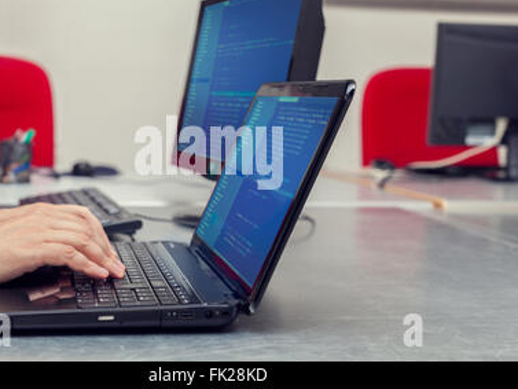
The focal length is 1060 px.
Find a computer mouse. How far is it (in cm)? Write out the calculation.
Position in the image: (92, 169)
Endpoints: (72, 169), (117, 172)
Size in pixels = √((117 − 72)² + (172 − 169)²) = 45 px
Actual size ≈ 9.3 cm
Depth = focal length × actual size ÷ size in pixels = 1060 × 9.3 ÷ 45 = 219.1 cm
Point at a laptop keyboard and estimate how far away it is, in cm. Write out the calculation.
Position in the image: (135, 282)
Endpoints: (74, 285), (186, 281)
Size in pixels = √((186 − 74)² + (285 − 281)²) = 112 px
Actual size ≈ 11.7 cm
Depth = focal length × actual size ÷ size in pixels = 1060 × 11.7 ÷ 112 = 110.7 cm
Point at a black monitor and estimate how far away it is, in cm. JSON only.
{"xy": [248, 55], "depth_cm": 150.2}
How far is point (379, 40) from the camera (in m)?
3.253
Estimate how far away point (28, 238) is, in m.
1.112
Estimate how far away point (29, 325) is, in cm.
104.5
